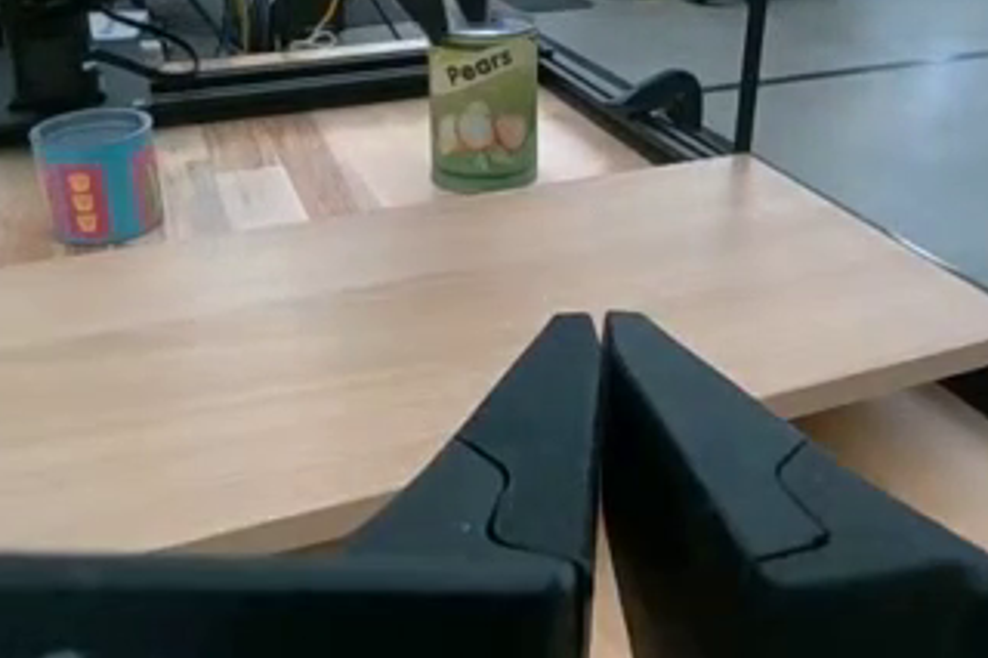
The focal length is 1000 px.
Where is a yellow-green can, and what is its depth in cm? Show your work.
Location: (486, 57)
Edge pixels: (430, 106), (535, 106)
Size in pixels = 535 - 430 = 105 px
Actual size ≈ 6.1 cm
Distance = focal length * actual size / size in pixels = 1000 * 6.1 / 105 = 58.1 cm
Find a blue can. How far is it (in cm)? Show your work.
Location: (97, 140)
Edge pixels: (42, 186), (154, 168)
Size in pixels = sqrt((154 - 42)^2 + (186 - 168)^2) = 113 px
Actual size ≈ 5.8 cm
Distance = focal length * actual size / size in pixels = 1000 * 5.8 / 113 = 51.3 cm
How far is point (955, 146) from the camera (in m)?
3.17
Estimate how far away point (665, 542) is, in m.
0.08
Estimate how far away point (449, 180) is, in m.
0.59
